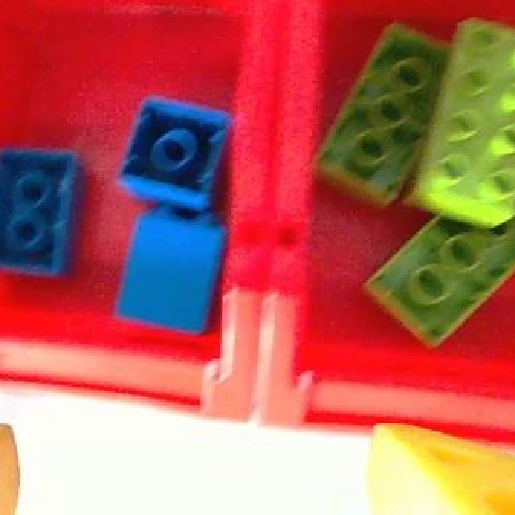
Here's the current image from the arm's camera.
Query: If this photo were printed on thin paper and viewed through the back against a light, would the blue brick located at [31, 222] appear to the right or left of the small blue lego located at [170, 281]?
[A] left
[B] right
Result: [B] right
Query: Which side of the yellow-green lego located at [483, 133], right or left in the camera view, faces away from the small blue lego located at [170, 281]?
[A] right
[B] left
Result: [A] right
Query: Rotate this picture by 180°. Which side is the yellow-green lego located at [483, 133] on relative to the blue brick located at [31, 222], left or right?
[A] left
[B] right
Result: [A] left
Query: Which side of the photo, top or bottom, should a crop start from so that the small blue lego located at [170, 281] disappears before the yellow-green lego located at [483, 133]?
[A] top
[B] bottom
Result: [B] bottom
